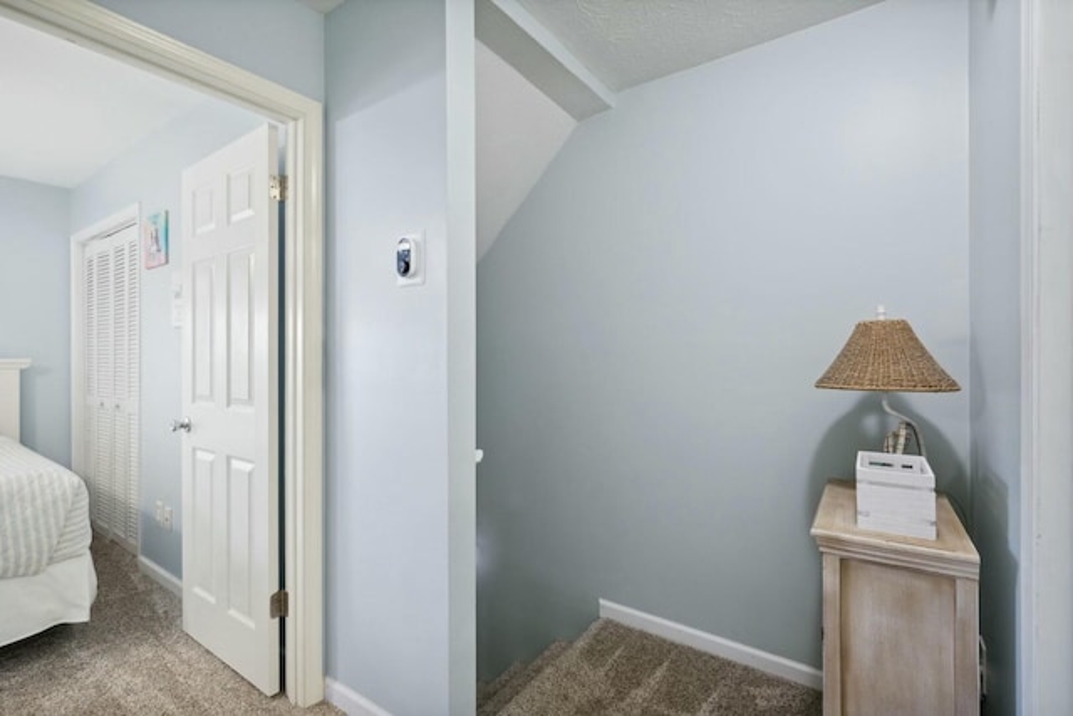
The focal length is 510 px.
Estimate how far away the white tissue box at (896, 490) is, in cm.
125.3
